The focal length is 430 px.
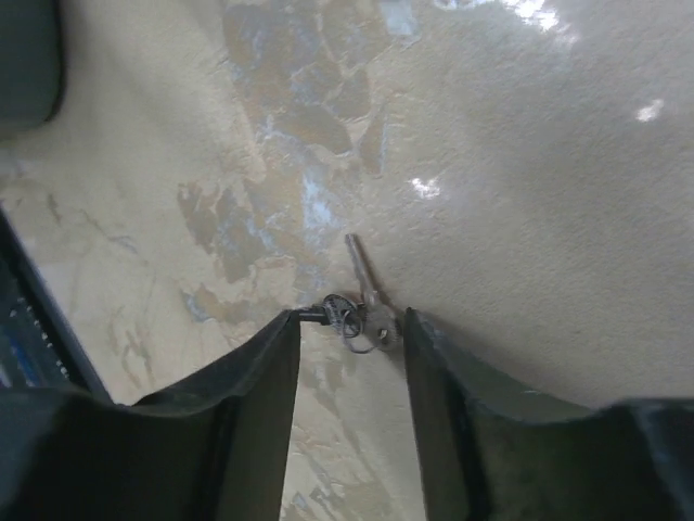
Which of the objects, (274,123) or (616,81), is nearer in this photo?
(616,81)

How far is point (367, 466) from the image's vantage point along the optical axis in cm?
18.1

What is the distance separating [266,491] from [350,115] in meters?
0.120

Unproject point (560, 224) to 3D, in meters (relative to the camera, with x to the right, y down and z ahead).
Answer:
(0.059, -0.012, 0.122)

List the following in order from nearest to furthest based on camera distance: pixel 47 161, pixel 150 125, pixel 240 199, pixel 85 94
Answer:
pixel 240 199
pixel 150 125
pixel 85 94
pixel 47 161

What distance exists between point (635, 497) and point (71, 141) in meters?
0.322

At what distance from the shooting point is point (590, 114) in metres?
0.112

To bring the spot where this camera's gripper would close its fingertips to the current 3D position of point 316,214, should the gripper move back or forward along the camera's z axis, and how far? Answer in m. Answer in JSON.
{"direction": "forward", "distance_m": 0.020}

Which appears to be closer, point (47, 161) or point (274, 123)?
point (274, 123)

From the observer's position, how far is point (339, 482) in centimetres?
19.2

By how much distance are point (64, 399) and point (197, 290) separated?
0.196 meters

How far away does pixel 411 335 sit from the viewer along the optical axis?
13.6 centimetres

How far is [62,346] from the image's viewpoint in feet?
1.107

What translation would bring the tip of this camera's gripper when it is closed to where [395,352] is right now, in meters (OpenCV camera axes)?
(0.016, 0.014, 0.012)

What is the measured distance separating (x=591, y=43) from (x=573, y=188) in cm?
3.7

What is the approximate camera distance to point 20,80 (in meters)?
0.229

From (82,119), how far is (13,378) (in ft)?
0.931

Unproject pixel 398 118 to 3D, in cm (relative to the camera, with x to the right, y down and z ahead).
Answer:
(1.4, -4.9, 14.2)

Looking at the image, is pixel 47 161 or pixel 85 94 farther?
pixel 47 161

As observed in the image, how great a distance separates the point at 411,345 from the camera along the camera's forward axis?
137mm

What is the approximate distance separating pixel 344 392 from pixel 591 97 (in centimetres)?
13.7

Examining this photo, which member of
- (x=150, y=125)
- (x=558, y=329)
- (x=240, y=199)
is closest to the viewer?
(x=558, y=329)

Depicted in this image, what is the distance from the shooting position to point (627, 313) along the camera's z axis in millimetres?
116

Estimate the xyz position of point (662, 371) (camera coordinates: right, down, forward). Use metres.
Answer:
(0.083, 0.028, 0.115)

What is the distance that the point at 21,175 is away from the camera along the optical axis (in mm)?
315

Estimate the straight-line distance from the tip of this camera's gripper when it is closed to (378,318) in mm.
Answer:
16

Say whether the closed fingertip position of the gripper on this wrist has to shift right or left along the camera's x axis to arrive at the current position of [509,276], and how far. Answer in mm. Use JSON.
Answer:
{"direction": "right", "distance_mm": 49}
